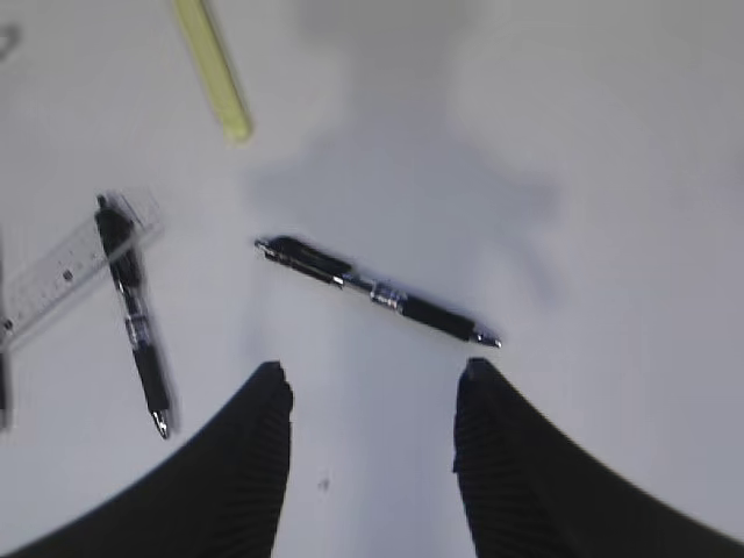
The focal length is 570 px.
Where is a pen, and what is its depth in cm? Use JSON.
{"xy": [285, 250], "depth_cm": 32.3}
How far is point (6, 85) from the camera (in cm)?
37.5
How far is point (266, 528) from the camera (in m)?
0.098
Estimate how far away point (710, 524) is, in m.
0.281
